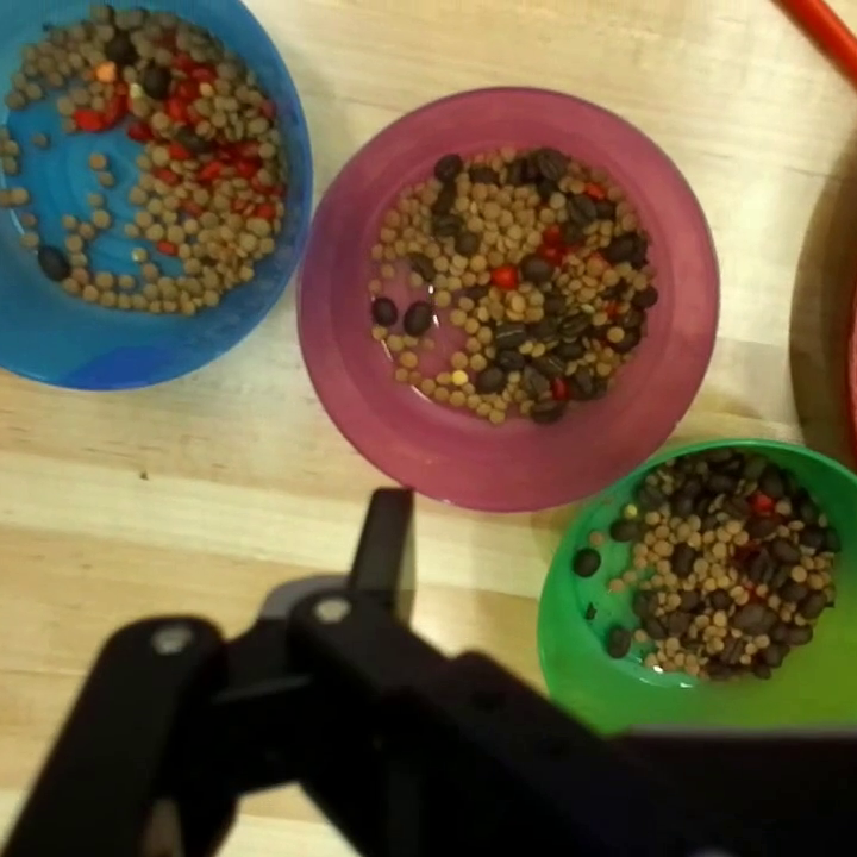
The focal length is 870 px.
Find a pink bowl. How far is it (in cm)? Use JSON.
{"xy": [519, 465], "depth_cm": 28.3}
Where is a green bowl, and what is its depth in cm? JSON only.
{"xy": [836, 676], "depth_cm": 29.7}
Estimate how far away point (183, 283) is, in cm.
28.0
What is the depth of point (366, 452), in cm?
25.0
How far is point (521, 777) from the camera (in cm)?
7.9
